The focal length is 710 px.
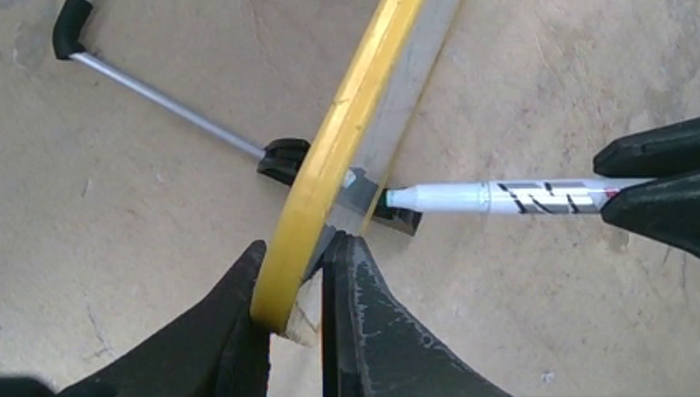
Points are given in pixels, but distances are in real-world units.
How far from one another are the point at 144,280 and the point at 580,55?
0.244 metres

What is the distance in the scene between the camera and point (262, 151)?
0.309 m

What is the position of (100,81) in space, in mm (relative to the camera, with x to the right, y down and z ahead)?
(-104, -49, 291)

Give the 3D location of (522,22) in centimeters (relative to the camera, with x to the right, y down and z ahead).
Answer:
(8.9, -9.1, 36.0)

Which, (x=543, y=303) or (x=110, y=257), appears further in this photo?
(x=543, y=303)

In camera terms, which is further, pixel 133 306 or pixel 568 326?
pixel 568 326

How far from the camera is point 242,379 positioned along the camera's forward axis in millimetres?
87

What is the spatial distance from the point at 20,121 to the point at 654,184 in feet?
0.765

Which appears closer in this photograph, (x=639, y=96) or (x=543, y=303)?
(x=543, y=303)

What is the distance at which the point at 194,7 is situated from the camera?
0.306 m

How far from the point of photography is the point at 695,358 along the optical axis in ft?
1.236

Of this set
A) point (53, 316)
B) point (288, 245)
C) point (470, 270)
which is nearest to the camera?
point (288, 245)

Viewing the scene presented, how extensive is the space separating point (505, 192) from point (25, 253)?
18.8 cm

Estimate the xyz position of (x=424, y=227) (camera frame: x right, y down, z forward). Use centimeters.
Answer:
(3.5, 1.3, 33.3)

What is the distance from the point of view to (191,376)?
8.1 centimetres

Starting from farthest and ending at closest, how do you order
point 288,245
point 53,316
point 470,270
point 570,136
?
point 570,136, point 470,270, point 53,316, point 288,245

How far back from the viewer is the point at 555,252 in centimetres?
35.5

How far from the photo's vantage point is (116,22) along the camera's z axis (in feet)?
0.968

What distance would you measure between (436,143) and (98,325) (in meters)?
0.168

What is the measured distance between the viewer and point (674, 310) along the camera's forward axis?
37.5cm

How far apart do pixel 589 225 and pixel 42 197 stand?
0.257 m

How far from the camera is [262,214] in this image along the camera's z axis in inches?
12.19

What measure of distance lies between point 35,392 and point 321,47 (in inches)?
11.76
